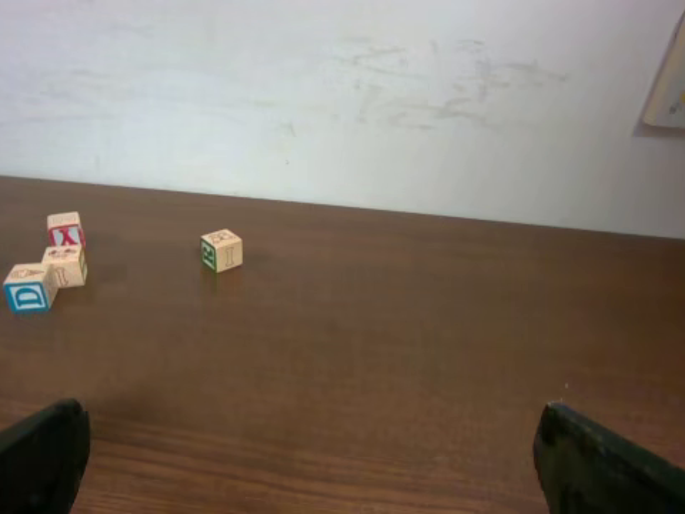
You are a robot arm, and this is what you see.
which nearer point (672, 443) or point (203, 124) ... point (672, 443)
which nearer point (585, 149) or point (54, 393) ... point (54, 393)
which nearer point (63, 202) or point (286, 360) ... point (286, 360)
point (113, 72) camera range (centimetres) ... 56
